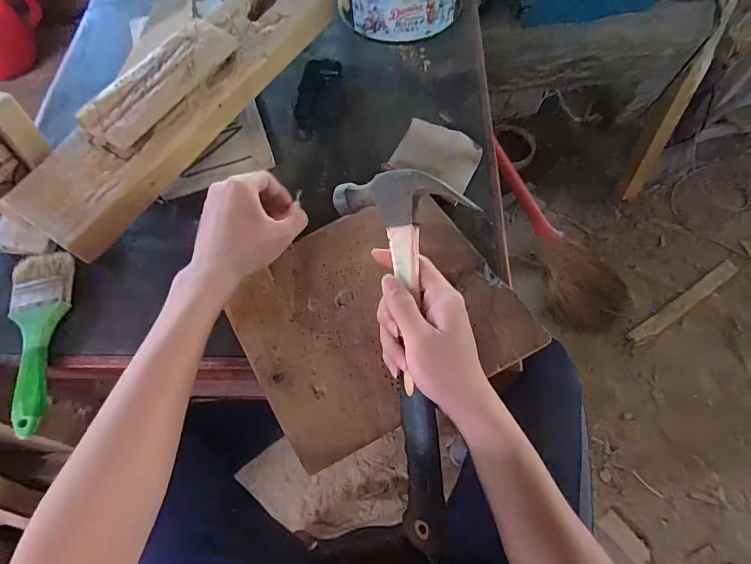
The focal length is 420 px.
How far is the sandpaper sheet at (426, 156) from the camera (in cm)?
51.7
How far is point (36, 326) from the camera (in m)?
0.436
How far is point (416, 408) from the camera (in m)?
0.336
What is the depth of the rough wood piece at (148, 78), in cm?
47.4
